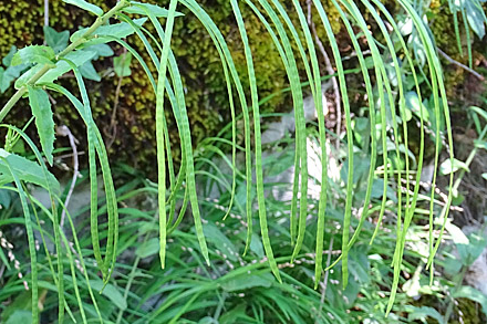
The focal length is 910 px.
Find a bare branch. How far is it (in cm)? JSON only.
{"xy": [75, 168], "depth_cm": 66.0}
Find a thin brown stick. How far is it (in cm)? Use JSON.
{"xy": [318, 316], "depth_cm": 64.9}
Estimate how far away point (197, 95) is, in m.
0.730
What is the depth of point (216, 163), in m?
0.767
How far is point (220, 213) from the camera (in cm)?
72.5
